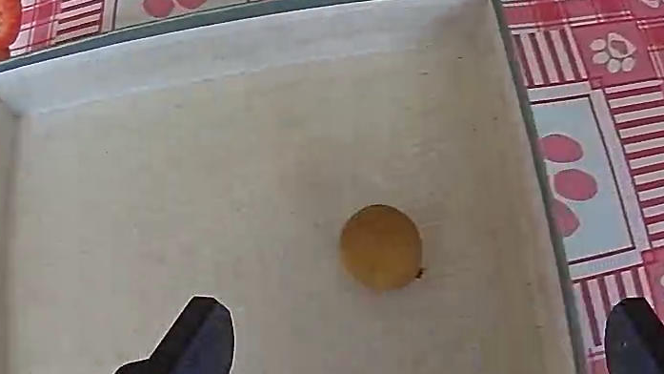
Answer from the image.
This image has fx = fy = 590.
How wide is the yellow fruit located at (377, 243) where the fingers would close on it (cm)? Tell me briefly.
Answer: 2.5 centimetres, roughly.
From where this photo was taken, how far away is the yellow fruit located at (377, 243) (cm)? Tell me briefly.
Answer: About 17.4 centimetres from the camera.
